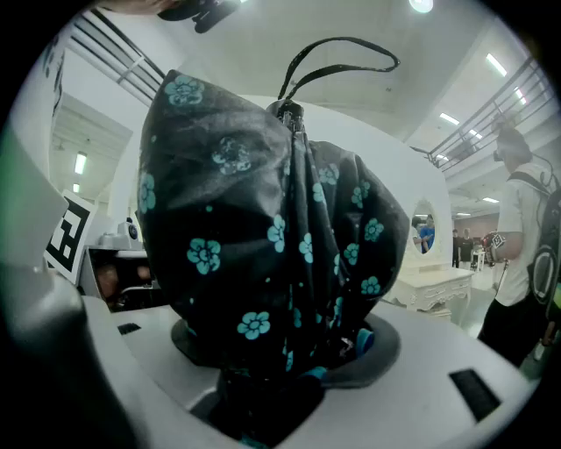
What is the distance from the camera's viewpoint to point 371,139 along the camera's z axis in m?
1.444

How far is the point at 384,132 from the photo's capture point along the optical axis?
4.653ft

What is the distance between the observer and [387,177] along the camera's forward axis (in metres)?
1.367

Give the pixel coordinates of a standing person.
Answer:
(521, 237)

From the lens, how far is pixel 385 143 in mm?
1406

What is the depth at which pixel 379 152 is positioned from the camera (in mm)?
1410

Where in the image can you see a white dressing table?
(438, 285)

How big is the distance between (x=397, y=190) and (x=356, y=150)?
0.742 m

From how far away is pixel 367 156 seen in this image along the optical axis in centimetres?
143.3

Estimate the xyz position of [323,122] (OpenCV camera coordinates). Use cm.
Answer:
(59.5, -147.3, 158.1)

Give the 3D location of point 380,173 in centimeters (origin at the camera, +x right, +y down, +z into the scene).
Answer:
(125.7, -65.2, 138.5)

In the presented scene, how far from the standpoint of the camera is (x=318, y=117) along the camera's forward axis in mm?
1601

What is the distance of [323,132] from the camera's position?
1562 millimetres
